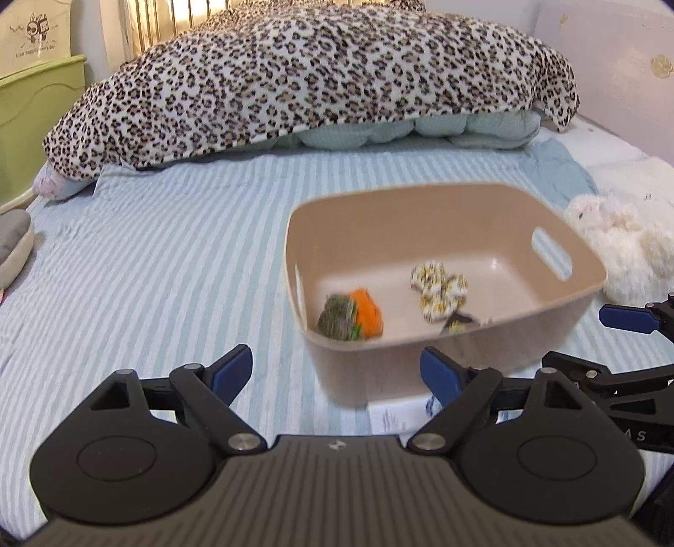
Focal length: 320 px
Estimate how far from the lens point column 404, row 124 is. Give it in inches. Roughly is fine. 28
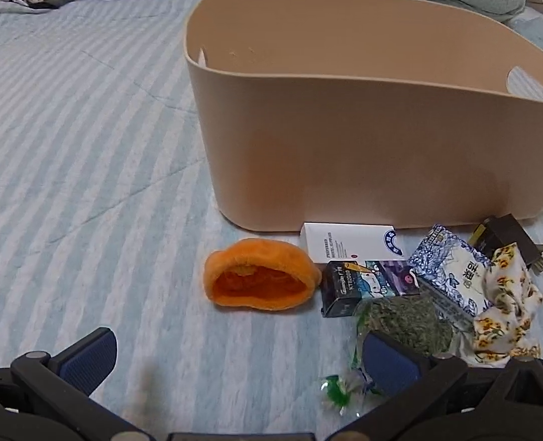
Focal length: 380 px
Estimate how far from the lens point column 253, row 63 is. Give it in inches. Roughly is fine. 13
